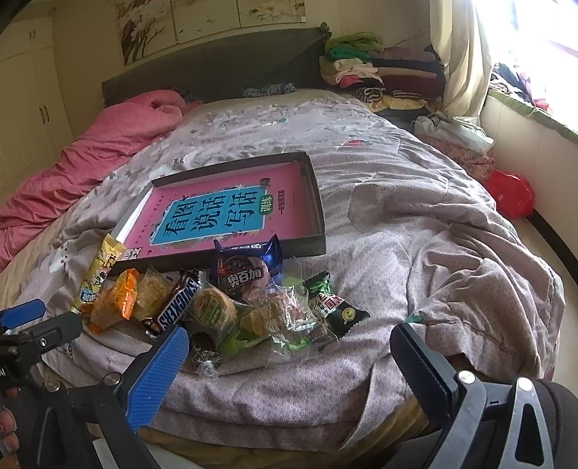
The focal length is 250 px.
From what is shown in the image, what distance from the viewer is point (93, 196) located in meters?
0.510

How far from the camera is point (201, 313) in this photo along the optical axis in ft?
0.612

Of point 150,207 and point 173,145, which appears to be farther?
point 173,145

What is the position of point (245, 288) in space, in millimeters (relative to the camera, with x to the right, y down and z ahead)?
(-38, 47, 207)

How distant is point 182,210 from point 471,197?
0.457 metres

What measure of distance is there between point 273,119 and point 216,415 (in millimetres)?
867

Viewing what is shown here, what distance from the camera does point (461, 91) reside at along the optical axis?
3.656ft

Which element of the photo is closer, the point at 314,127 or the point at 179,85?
the point at 314,127

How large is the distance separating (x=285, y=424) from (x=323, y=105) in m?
1.058

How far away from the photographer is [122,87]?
1638mm

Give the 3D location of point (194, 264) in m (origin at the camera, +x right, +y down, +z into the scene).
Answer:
(-0.102, 0.031, 0.248)

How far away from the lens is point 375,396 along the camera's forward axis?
0.463 ft

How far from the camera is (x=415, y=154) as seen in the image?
0.431 metres

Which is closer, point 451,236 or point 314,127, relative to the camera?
point 451,236

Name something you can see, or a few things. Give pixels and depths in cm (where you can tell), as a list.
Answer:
- green-black pack [335, 305]: 18.7 cm
- shallow dark box [317, 212]
- mauve quilt [432, 264]: 24.3 cm
- dark round pack [245, 275]: 20.8 cm
- red bag [510, 192]

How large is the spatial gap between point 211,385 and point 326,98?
4.284ft

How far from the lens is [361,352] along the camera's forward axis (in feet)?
0.559

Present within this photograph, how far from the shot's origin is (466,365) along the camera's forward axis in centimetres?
14.3
